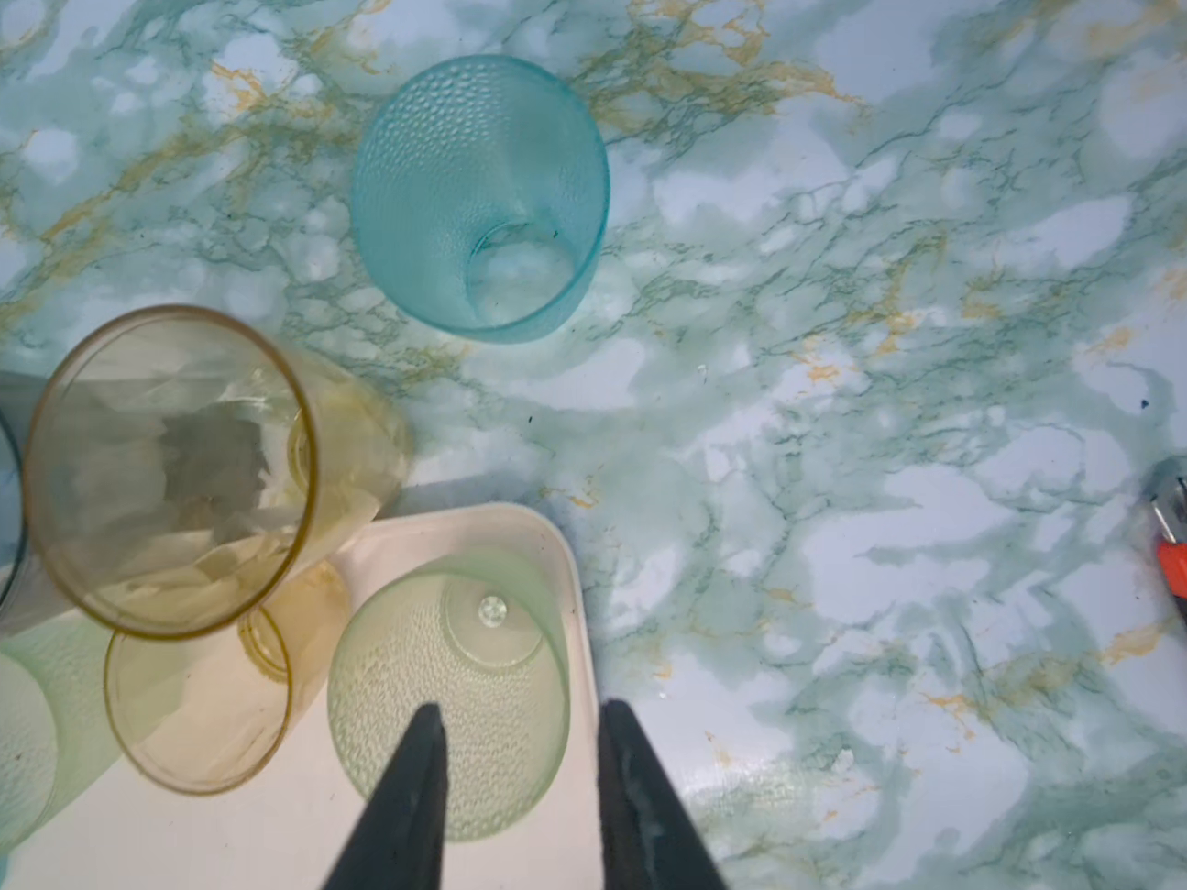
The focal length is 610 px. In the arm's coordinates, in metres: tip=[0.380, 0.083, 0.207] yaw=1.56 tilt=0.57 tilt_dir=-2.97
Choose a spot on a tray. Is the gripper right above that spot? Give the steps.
Tray: pixel (149, 867)
Where the gripper would land: (559, 544)
Offset right in the image ≈ -0.203 m
Offset up in the image ≈ -0.152 m
Image right, in the arm's axes = (cos(yaw), sin(yaw)) = (cos(1.56), sin(1.56)) = (0.011, 1.000)
Image up, in the arm's axes = (-sin(yaw), cos(yaw)) = (-1.000, 0.011)
Move = offset right · image right + offset up · image up = -0.203 · (0.011, 1.000) + (-0.152) · (-1.000, 0.011) = (0.150, -0.205) m
Target = tip + move = (0.380, 0.083) + (0.150, -0.205) = (0.530, -0.122) m
Distance to move = √(0.150² + (-0.205)²) = 0.254 m
Lined up (within 0.02 m)? 0.254 ≥ 0.02, so no
